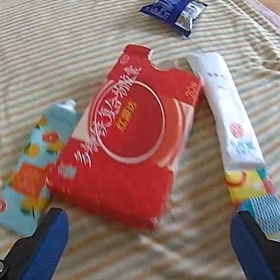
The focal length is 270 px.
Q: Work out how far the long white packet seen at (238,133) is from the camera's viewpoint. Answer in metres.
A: 0.207 m
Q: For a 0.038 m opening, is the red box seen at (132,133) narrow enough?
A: nope
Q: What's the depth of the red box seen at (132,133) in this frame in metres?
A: 0.183 m
